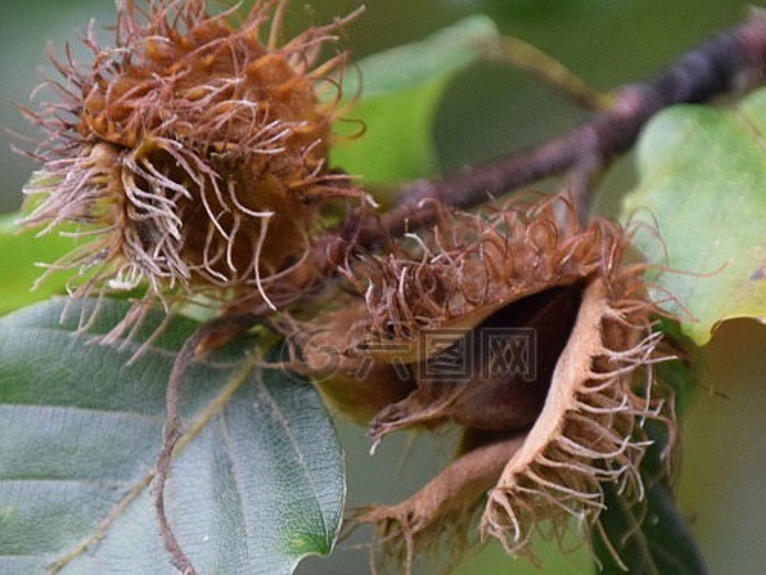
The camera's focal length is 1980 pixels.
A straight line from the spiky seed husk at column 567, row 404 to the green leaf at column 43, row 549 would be four centimetres long.
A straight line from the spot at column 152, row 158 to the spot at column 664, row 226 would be four centimetres long.
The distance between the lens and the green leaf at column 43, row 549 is fourteen centimetres.
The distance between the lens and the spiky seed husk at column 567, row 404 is fourteen centimetres.
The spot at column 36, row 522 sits fourteen centimetres from the camera.
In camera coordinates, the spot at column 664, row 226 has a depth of fifteen centimetres.
